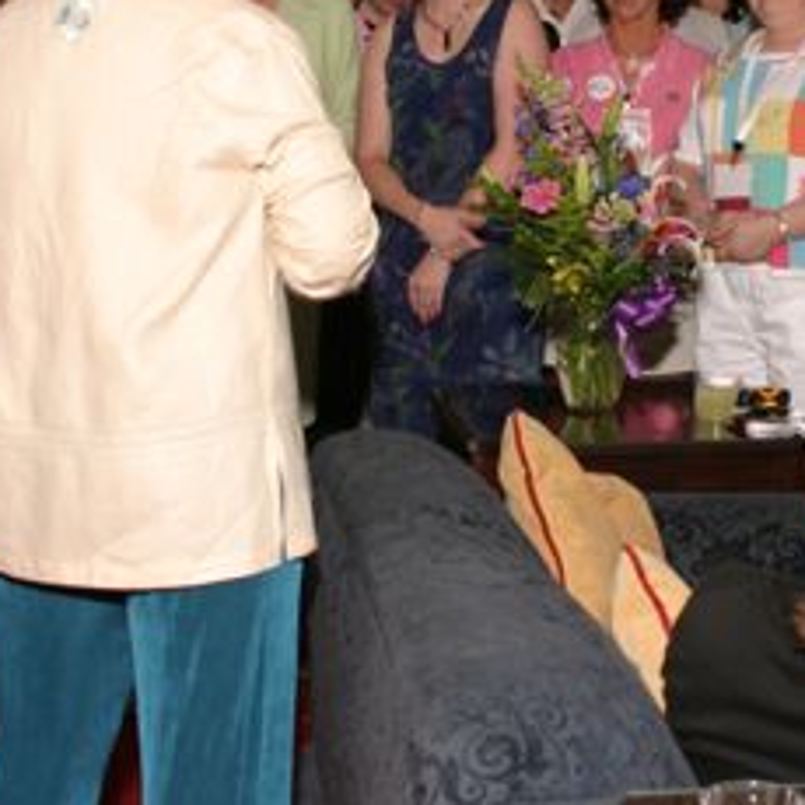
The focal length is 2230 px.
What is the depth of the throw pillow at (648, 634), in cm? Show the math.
Edges: (628, 545), (660, 707)
Actual size ≈ 17.2 cm
Size in the image = √((660 − 628)² + (707 − 545)²) = 165 px
Depth = focal length × actual size ÷ size in the image = 2230 × 17.2 ÷ 165 = 232.5 cm
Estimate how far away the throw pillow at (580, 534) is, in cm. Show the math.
Edges: (511, 416), (662, 559)
Actual size ≈ 24.9 cm
Size in the image = √((662 − 511)² + (559 − 416)²) = 208 px
Depth = focal length × actual size ÷ size in the image = 2230 × 24.9 ÷ 208 = 267.0 cm
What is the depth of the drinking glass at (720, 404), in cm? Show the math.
Edges: (717, 378), (717, 438)
Actual size ≈ 10.7 cm
Size in the image = 438 − 378 = 60 px
Depth = focal length × actual size ÷ size in the image = 2230 × 10.7 ÷ 60 = 397.7 cm
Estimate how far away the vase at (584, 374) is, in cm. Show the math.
Edges: (587, 333), (587, 415)
Actual size ≈ 14.6 cm
Size in the image = 415 − 333 = 82 px
Depth = focal length × actual size ÷ size in the image = 2230 × 14.6 ÷ 82 = 397.0 cm
